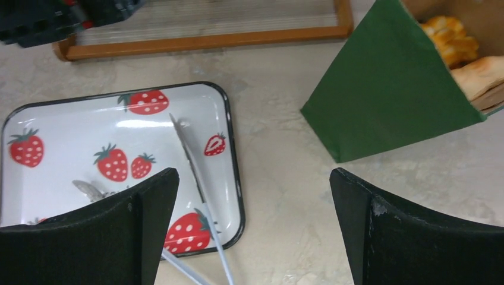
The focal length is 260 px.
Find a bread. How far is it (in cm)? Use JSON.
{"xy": [480, 75], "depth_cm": 24.0}
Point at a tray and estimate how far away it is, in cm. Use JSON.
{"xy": [98, 139], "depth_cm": 41.0}
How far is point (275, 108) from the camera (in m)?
0.434
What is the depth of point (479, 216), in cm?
40.8
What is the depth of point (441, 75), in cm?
16.7
